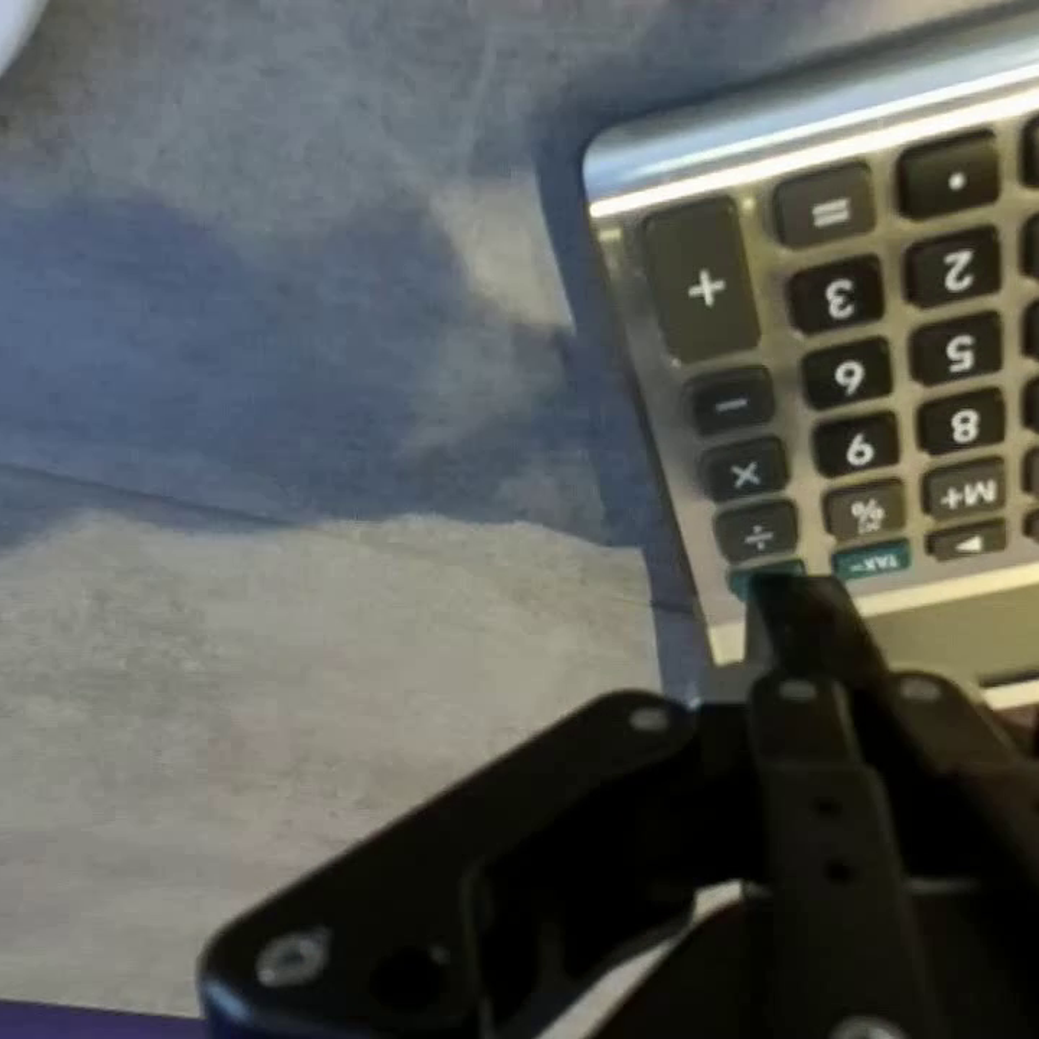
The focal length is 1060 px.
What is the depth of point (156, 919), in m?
0.294
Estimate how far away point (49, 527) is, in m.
0.199
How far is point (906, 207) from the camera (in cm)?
14.7
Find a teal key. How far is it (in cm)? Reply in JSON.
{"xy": [872, 560], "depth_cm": 18.8}
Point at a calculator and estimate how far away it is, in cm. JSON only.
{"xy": [950, 243], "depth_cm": 15.1}
